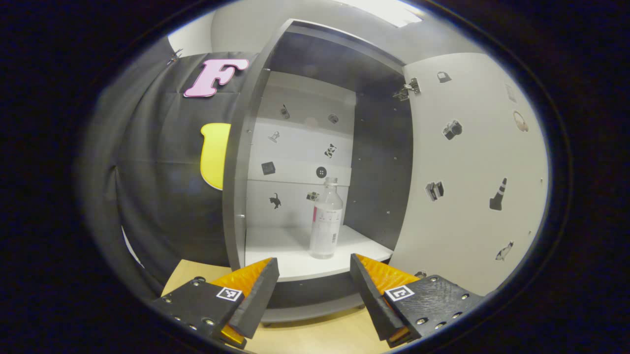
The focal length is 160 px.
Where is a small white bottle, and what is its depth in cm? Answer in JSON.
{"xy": [329, 204], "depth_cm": 36.3}
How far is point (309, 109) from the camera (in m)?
0.60
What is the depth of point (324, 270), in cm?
32.2
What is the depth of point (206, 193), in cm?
64.3
